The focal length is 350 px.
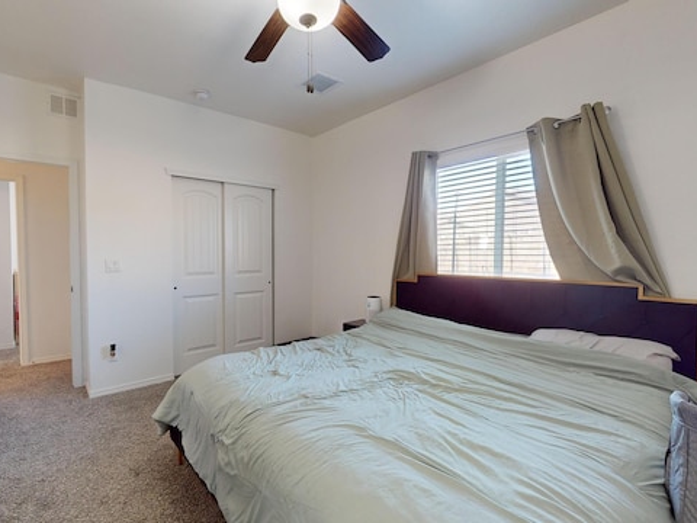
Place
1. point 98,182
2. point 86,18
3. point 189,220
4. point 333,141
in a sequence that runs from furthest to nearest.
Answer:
point 333,141, point 189,220, point 98,182, point 86,18

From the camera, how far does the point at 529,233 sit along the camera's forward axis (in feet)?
8.77

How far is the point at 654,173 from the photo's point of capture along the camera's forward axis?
219cm

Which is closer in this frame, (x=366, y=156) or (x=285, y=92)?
(x=285, y=92)

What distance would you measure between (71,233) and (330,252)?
2.60m

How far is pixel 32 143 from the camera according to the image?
2707mm

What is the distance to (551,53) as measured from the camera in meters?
2.52

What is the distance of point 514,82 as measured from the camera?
2687 mm

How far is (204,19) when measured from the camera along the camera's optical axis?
6.85 ft

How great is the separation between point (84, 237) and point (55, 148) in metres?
0.86

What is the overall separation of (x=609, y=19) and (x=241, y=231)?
3.33 m

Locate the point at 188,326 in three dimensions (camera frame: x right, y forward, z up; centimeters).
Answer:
(-167, 347, -67)

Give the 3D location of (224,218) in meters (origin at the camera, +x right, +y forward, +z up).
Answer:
(-1.36, 3.69, 0.46)

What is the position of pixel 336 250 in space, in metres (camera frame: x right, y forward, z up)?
(-0.18, 4.13, 0.13)

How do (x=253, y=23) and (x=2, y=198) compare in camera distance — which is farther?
(x=2, y=198)

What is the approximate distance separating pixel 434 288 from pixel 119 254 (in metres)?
2.74

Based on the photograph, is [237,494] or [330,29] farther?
[330,29]

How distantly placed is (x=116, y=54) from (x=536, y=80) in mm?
2972

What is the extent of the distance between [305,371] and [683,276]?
2080 millimetres

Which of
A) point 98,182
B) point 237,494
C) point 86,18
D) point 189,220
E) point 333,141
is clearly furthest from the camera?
point 333,141

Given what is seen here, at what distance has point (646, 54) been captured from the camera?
2.19 meters

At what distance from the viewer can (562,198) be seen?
7.83ft

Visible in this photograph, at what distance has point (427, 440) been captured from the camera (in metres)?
1.25
